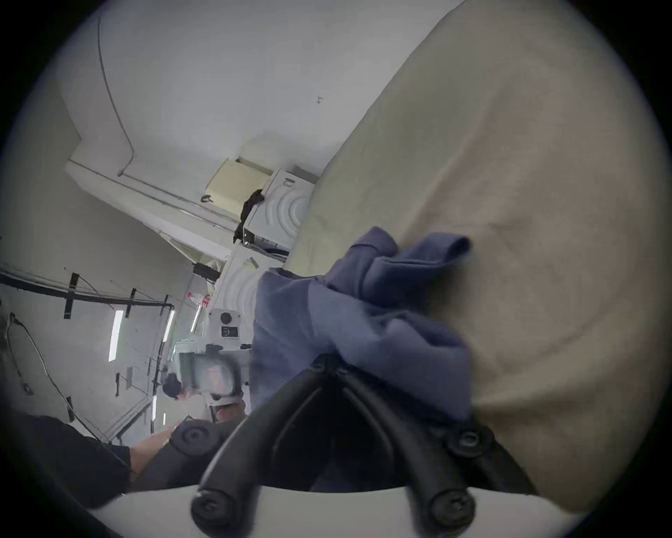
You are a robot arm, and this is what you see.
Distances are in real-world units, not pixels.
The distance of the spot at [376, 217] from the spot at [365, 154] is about 0.21 meters.
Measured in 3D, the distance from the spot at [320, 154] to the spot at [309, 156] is 0.09 meters.
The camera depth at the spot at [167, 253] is 4.58 meters.
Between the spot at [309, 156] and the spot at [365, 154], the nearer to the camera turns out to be the spot at [365, 154].
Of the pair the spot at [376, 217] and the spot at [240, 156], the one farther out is the spot at [240, 156].
